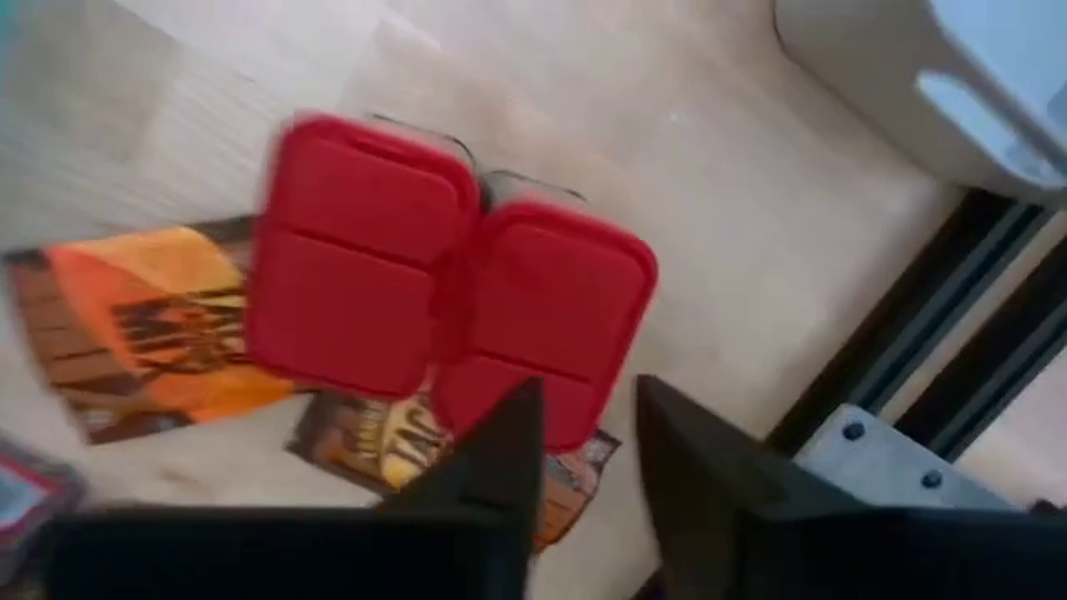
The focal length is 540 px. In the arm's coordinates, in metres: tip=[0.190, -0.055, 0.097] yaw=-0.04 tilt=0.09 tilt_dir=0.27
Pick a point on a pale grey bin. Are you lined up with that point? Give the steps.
Pale grey bin: at (946, 67)
Where the gripper would land: (568, 336)
Error right in the image ≈ 0.102 m
Error up in the image ≈ 0.066 m
Image right, in the arm's axes = (cos(yaw), sin(yaw)) = (cos(-0.04), sin(-0.04)) = (0.999, -0.040)
Image up, in the arm's axes = (-sin(yaw), cos(yaw)) = (0.040, 0.999)
Move = error right * image right + error up * image up = 0.102 * (0.999, -0.040) + 0.066 * (0.040, 0.999) = (0.105, 0.062) m
Goal = tip + move = (0.190, -0.055) + (0.105, 0.062) = (0.295, 0.007) m
Distance to move = sqrt(0.105^2 + 0.062^2) = 0.122 m
Lined up (within 0.02 m)? 0.122 >= 0.02, so no
